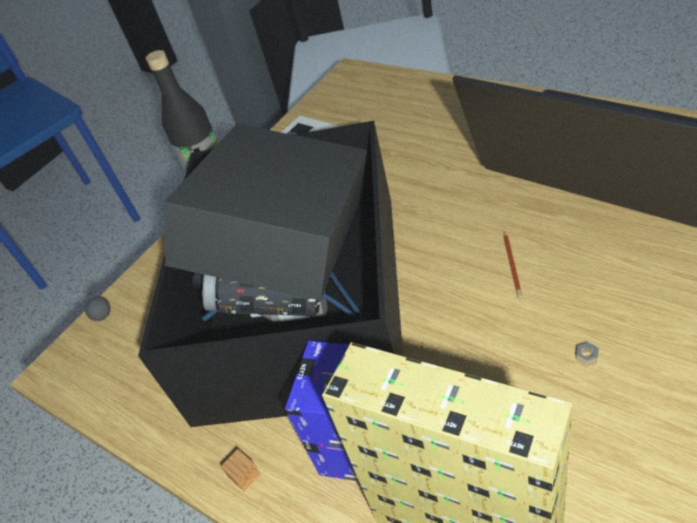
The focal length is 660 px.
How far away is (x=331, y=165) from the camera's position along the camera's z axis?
0.887 m

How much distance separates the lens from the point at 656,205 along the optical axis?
973 millimetres

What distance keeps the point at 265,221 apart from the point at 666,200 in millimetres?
588

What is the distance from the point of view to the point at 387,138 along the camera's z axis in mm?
1274

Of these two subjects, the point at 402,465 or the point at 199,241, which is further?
the point at 199,241

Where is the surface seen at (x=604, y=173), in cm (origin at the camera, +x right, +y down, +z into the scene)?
(37.7, -12.9, 97.5)

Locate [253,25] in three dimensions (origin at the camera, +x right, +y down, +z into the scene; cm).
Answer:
(-33.0, -81.6, 229.2)

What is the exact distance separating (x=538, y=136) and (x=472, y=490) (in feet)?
1.920

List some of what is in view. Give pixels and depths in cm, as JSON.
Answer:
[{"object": "nut", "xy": [587, 359], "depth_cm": 84.2}, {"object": "laptop", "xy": [586, 146], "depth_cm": 94.0}, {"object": "box", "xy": [266, 211], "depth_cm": 76.5}, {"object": "ball", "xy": [98, 309], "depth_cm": 106.4}]

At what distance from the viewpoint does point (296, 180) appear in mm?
837

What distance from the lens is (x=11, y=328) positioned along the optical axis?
2.089 metres

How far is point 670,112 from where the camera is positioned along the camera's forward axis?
1.157 meters

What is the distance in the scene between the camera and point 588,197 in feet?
3.453

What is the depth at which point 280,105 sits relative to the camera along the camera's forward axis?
98.93 inches

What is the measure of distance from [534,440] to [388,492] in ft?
0.725

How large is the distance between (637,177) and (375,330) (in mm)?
465

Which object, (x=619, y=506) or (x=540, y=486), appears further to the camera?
(x=619, y=506)
